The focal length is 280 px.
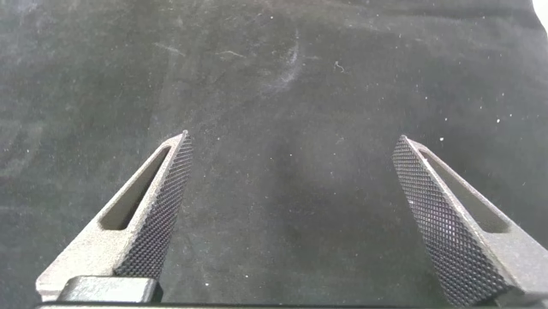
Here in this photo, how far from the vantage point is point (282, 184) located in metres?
0.20

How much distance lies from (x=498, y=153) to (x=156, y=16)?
31.4cm

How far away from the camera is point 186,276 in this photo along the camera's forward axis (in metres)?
0.18

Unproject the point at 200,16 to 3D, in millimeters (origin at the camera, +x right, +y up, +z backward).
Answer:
(-67, 132, -261)

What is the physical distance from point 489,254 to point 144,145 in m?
0.21

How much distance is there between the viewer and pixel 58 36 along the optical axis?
24.8 centimetres

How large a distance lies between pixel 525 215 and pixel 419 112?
10.0cm

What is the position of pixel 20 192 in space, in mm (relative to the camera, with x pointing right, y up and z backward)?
(-177, -25, -194)

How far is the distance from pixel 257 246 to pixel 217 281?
0.03 m

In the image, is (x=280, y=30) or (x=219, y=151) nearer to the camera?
(x=219, y=151)

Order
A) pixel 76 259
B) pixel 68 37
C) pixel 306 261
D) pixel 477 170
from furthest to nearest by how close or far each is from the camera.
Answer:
1. pixel 68 37
2. pixel 477 170
3. pixel 306 261
4. pixel 76 259

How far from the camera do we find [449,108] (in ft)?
0.73

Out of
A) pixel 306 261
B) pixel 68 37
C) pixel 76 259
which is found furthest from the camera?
pixel 68 37

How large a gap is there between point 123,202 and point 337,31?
0.784 feet

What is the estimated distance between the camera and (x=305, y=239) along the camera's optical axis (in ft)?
0.61

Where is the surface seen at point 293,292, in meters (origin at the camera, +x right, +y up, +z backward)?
(0.013, -0.084, -0.174)

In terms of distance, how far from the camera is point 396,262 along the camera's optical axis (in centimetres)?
18.1

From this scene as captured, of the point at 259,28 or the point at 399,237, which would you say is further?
the point at 259,28

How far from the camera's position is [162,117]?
21.8cm

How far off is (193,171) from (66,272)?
0.434 feet

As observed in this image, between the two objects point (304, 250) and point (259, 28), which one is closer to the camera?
point (304, 250)

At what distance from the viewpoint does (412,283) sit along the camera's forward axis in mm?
176

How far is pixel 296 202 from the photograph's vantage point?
194 millimetres
